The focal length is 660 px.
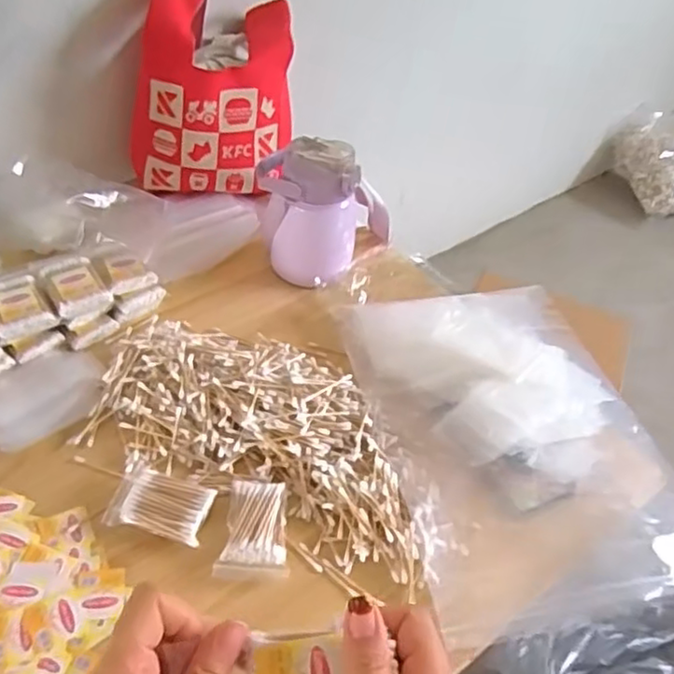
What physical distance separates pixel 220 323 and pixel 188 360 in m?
0.100

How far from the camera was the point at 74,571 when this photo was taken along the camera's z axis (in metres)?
0.562

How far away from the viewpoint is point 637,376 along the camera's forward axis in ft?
4.937

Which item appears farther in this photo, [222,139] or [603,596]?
[222,139]

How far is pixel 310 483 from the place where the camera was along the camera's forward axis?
626 mm

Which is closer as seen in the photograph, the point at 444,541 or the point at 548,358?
the point at 444,541

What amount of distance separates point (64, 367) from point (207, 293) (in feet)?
0.620

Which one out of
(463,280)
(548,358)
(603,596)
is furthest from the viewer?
(463,280)

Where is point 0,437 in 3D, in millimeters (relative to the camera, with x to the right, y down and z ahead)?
(-322, 96, 623)

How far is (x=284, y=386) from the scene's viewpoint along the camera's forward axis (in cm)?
67.6

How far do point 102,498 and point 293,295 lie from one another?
334 mm

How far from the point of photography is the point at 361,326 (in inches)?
30.24

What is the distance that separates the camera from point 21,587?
0.543 metres

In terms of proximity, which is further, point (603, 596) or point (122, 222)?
point (122, 222)

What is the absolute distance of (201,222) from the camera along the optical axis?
86.2cm

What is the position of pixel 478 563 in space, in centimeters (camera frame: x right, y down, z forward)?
(12.7, 20.3, 60.2)

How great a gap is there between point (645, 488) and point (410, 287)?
0.351 metres

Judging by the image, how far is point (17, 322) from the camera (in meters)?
0.668

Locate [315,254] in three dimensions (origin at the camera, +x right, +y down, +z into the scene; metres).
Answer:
(-0.027, -0.102, 0.810)

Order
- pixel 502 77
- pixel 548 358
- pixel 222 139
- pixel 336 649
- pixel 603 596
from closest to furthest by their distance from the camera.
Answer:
pixel 336 649 → pixel 603 596 → pixel 548 358 → pixel 222 139 → pixel 502 77

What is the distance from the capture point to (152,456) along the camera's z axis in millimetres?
638

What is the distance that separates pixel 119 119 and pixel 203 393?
0.451m

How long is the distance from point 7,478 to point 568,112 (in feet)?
5.811
